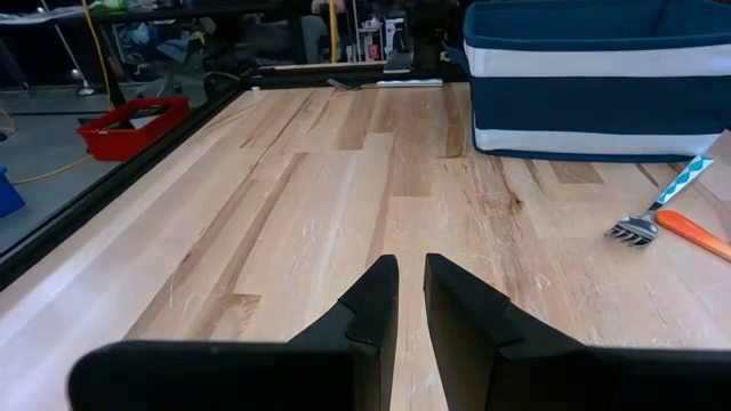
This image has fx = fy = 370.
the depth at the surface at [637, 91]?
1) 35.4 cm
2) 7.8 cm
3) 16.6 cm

1

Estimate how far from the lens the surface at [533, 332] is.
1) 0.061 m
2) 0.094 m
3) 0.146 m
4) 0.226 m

1

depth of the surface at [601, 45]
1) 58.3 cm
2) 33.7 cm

2

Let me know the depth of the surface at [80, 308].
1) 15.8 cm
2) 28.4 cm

2

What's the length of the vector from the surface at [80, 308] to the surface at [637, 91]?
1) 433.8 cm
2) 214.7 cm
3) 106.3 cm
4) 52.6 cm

4

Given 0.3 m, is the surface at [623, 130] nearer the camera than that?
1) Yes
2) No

2

